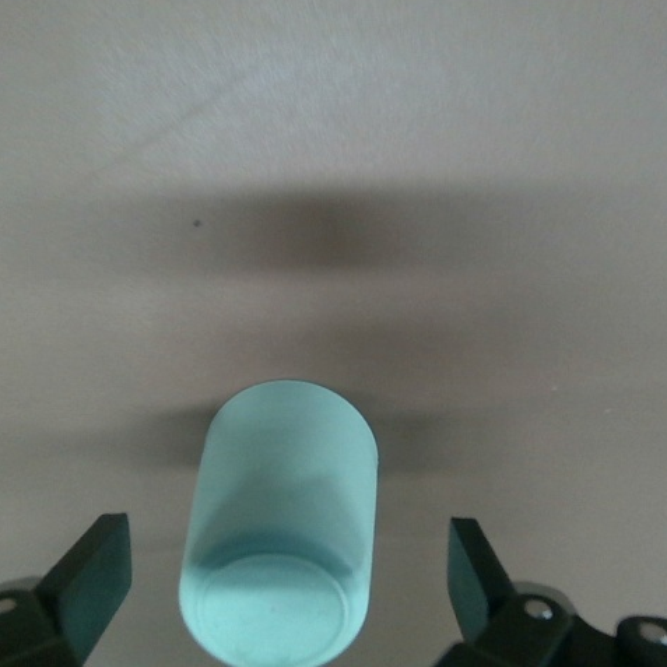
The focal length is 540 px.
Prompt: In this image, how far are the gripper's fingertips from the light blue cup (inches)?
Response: 0.8 inches

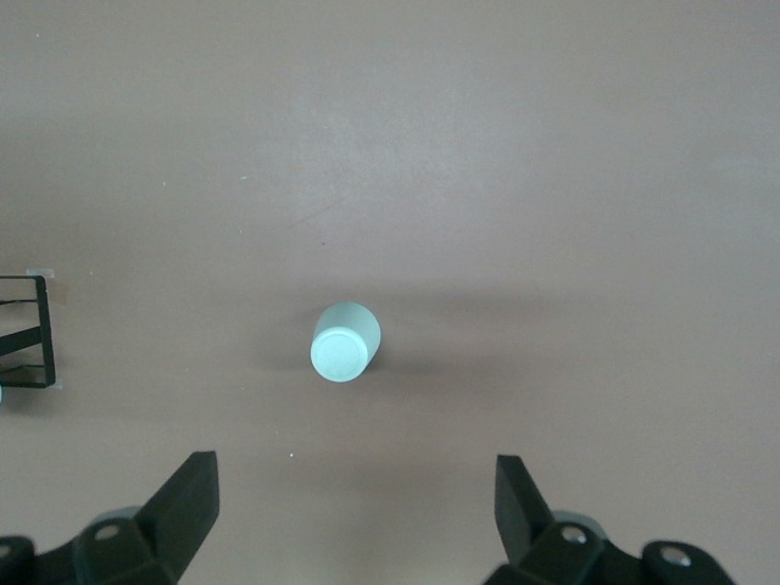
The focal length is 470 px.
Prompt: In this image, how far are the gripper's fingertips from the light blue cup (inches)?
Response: 11.6 inches

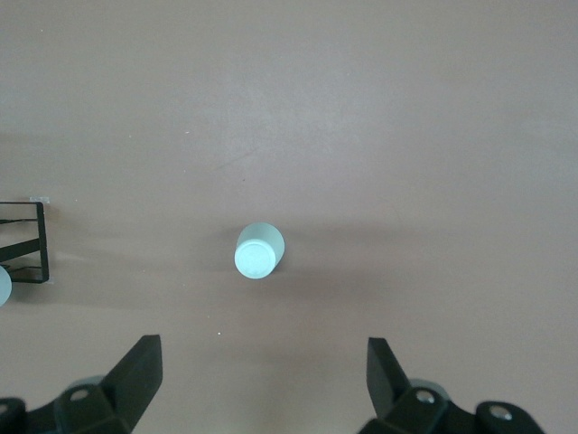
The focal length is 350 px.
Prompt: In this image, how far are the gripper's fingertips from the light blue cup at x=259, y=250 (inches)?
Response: 12.3 inches

